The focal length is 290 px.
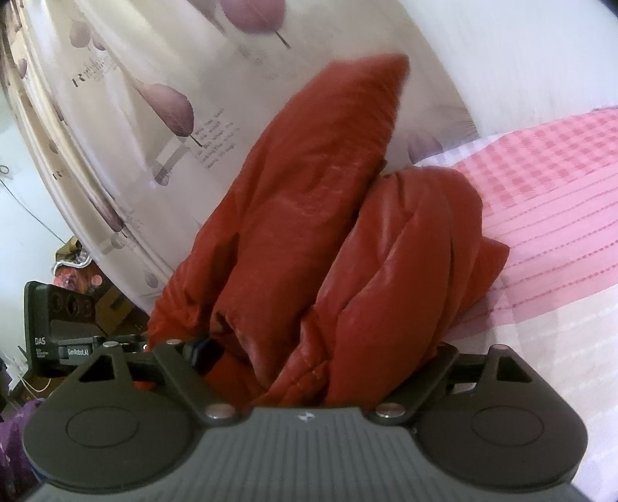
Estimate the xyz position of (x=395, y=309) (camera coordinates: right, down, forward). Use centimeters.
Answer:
(2.0, 1.1, 6.5)

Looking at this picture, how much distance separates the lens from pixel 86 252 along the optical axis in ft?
3.187

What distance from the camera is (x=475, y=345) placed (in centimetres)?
15.2

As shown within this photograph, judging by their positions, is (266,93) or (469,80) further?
(266,93)

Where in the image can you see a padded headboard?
(154, 116)

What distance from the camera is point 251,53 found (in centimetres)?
34.8

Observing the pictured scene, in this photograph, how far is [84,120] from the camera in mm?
574

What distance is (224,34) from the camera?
0.336 m

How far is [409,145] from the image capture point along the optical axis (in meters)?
0.388

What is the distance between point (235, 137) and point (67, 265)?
3.540 ft

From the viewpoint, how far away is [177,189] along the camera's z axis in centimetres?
66.1

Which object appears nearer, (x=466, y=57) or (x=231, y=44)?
(x=466, y=57)

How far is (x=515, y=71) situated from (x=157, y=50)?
0.607 metres

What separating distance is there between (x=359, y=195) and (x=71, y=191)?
1294mm

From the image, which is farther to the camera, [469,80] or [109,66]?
[109,66]

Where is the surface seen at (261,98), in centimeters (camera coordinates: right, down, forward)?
(-8.3, -27.1, 41.3)

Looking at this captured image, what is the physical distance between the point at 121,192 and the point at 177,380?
881 millimetres

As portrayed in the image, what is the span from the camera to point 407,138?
0.381 m
